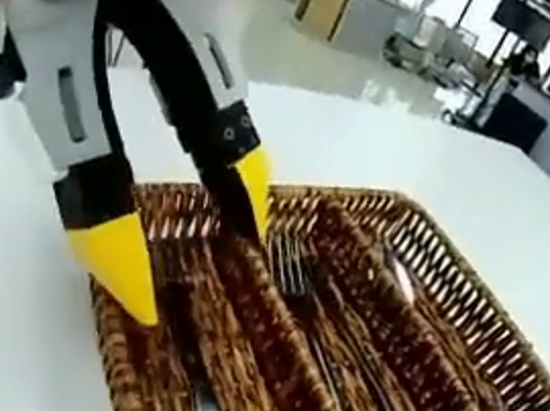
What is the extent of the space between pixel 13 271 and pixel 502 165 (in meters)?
0.797

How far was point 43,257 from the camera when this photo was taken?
0.824 ft

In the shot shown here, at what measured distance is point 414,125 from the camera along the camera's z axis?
2.320ft

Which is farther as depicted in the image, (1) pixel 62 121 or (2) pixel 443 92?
(2) pixel 443 92

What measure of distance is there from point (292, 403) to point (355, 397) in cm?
5.2

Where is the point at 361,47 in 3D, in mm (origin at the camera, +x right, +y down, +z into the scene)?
(974, -1871, 4736)

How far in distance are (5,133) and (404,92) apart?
13.691 feet

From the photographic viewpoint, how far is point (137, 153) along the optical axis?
1.235 ft

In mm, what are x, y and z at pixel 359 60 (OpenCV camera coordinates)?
(907, -1640, 4540)

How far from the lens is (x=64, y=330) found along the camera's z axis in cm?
21.5

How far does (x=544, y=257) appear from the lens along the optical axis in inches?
20.02

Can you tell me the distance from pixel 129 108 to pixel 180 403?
339 millimetres

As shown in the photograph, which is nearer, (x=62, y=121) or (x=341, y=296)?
(x=62, y=121)

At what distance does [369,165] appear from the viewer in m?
0.506

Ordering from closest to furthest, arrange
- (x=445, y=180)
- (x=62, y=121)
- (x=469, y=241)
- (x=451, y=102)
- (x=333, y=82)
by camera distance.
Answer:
(x=62, y=121), (x=469, y=241), (x=445, y=180), (x=333, y=82), (x=451, y=102)

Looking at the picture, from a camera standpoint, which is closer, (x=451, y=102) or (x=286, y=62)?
(x=286, y=62)

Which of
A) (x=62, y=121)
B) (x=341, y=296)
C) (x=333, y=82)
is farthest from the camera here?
(x=333, y=82)

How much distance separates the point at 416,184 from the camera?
0.514 metres

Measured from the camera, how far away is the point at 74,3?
12.5cm

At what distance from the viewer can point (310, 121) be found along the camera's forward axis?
55.1 centimetres

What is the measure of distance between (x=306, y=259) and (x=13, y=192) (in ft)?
0.761

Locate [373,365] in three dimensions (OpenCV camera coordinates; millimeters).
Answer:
(62, 98, 250)

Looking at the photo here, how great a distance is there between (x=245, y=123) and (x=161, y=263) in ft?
0.424
